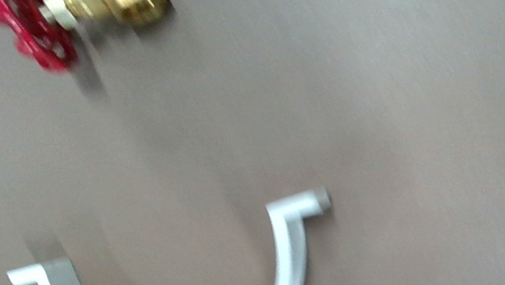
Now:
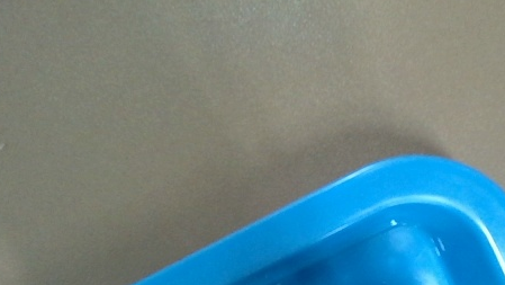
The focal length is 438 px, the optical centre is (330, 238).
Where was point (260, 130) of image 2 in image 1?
out of view
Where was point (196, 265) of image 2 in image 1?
out of view
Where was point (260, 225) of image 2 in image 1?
out of view
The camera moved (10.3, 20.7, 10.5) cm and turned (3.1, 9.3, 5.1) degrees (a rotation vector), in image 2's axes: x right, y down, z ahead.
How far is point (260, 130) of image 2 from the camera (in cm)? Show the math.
In image 1: out of view, so can't triangulate
Estimated depth ≈ 15.4 cm
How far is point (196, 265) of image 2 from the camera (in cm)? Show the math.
In image 1: out of view, so can't triangulate
Estimated depth ≈ 12.9 cm
